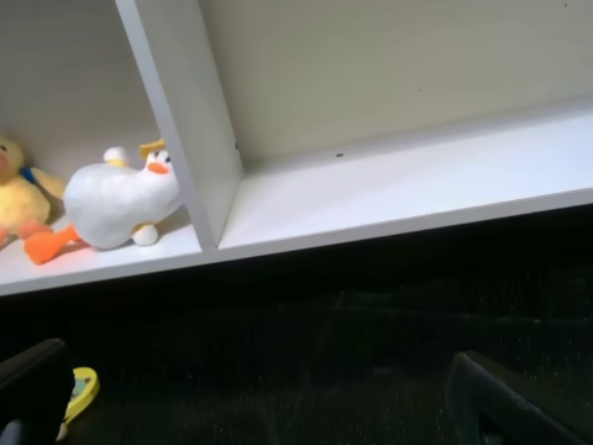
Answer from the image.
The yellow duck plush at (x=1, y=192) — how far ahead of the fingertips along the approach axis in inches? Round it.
approximately 13 inches
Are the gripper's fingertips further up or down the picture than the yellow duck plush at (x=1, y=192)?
down
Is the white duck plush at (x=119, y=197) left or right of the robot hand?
left
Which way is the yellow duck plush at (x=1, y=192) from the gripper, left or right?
left
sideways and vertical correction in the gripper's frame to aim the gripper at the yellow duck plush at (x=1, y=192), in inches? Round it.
left by 11 inches, then down by 4 inches
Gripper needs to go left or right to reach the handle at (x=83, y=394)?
left
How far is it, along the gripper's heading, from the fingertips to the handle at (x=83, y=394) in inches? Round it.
approximately 6 inches
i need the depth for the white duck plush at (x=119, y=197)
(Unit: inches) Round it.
approximately 13 inches
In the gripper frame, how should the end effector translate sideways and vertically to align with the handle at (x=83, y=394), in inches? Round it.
left by 6 inches, then down by 8 inches
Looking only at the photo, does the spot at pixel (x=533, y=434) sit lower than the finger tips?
yes
